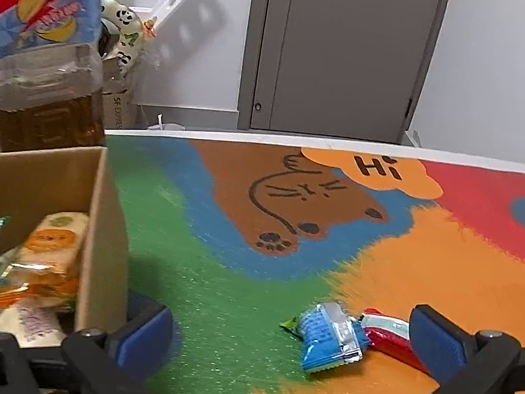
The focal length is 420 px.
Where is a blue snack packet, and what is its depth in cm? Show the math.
Pixel: (335, 339)
Edge pixels: (303, 341), (361, 327)
Size in the image = √((361 − 303)² + (341 − 327)²) = 60 px
Actual size ≈ 3.8 cm
Depth = focal length × actual size / size in the image = 420 × 3.8 / 60 = 26.6 cm
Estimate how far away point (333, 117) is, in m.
1.991
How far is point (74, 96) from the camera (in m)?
0.309
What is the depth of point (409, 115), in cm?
202.8
